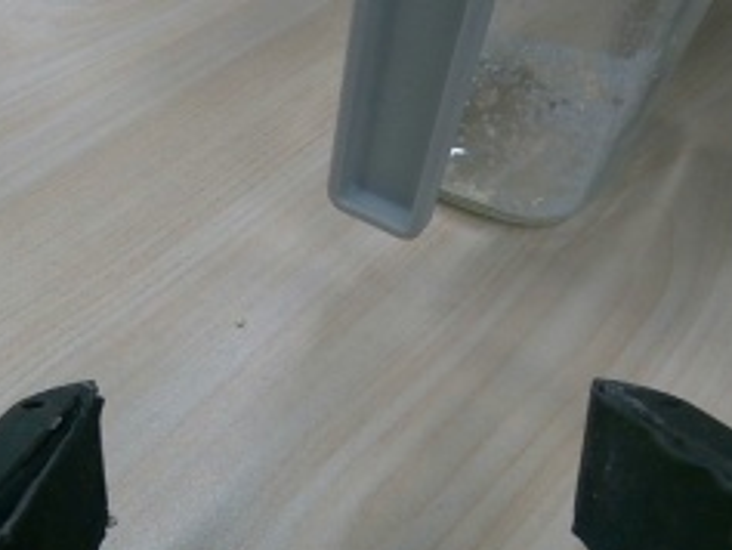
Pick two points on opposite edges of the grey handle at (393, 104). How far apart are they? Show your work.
Real span ≈ 2.2 cm
Edge pixels: (345, 91), (458, 122)
Span in the image = √((458 - 345)² + (122 - 91)²) = 117 px
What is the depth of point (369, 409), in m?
0.142
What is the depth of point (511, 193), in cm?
16.3
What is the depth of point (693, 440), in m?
0.076
